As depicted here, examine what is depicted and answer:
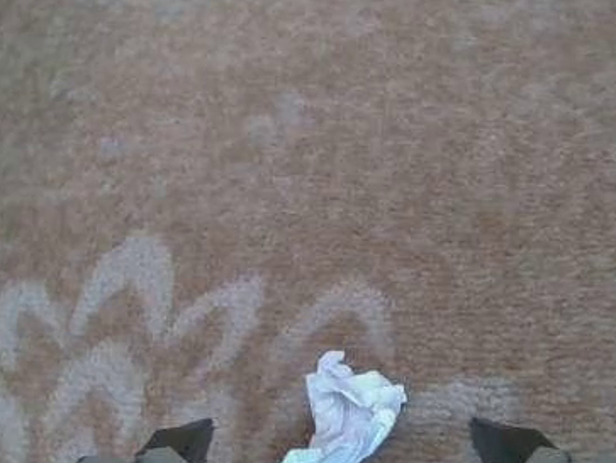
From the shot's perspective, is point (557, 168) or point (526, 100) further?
point (526, 100)

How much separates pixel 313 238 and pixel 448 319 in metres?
0.065

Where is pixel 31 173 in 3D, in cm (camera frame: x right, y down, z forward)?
(-13.5, -2.8, 32.6)

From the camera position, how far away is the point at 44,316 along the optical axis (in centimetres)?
27.4

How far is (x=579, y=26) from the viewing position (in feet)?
1.013

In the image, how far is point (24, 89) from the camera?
367 mm

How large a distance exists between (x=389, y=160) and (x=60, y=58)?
206mm

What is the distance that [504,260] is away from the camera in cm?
24.6

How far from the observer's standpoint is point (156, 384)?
245 millimetres

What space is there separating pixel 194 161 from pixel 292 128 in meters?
0.048

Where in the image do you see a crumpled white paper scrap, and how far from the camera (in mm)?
[348,414], 214 mm

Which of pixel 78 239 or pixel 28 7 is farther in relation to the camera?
pixel 28 7

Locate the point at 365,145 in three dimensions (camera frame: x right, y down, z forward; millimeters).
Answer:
(25, -37, 294)

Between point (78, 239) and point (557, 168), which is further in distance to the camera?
point (78, 239)

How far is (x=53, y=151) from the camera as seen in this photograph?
1.091 feet

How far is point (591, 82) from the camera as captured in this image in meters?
0.288

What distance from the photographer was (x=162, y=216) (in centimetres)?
29.4

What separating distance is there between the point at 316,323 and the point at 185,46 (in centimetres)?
18.7
